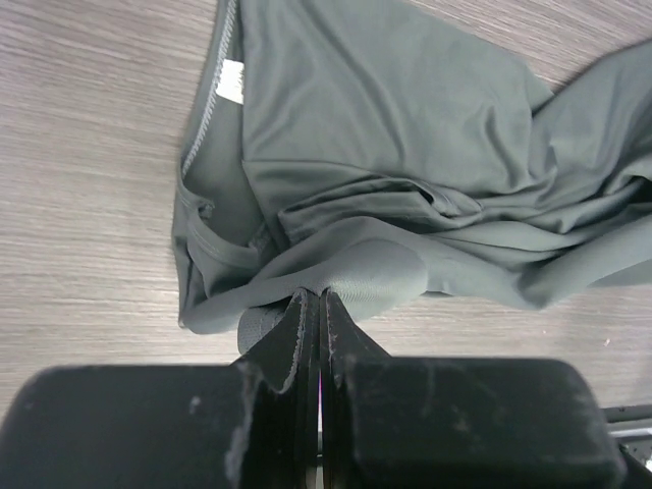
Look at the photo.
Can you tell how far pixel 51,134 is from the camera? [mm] It's roughly 217 mm from the lens.
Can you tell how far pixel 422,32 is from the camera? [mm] It's roughly 266 mm from the lens.
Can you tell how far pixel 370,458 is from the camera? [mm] It's roughly 30 mm from the lens.
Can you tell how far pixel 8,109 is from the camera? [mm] It's roughly 207 mm from the lens.
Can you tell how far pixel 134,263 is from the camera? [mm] It's roughly 255 mm from the lens.
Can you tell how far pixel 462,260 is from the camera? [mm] It's roughly 311 mm from the lens.
